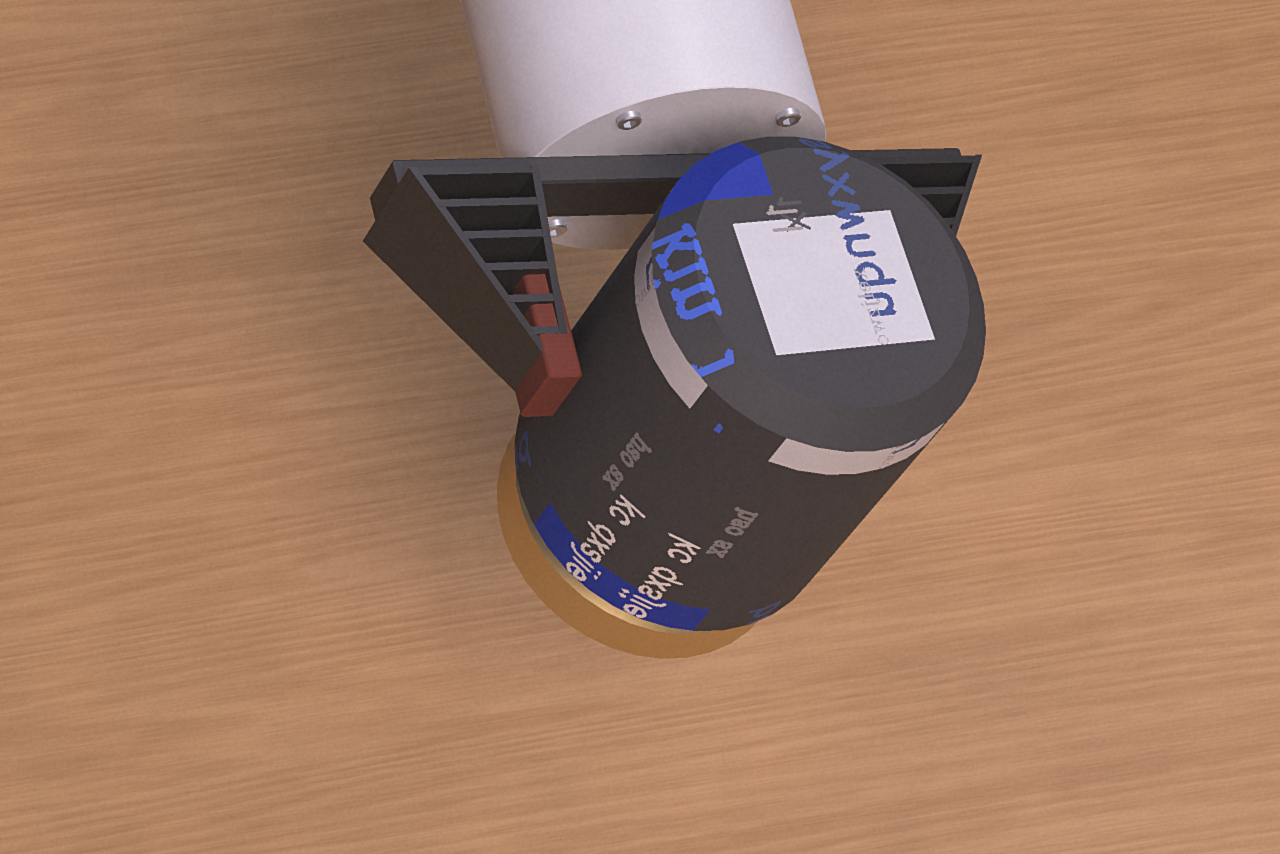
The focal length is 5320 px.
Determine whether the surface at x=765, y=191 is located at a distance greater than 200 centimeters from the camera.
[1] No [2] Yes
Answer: 1
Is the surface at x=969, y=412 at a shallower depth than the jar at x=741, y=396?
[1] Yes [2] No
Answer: 2
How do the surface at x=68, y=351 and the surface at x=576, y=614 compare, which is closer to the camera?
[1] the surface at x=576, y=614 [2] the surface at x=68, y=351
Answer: 1
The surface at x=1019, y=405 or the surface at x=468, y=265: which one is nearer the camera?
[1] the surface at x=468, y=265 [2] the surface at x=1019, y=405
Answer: 1
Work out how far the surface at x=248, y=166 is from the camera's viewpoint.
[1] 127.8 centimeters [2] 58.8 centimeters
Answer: 1
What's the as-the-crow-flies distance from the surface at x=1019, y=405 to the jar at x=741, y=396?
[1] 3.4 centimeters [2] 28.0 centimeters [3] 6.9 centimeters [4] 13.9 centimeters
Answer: 2
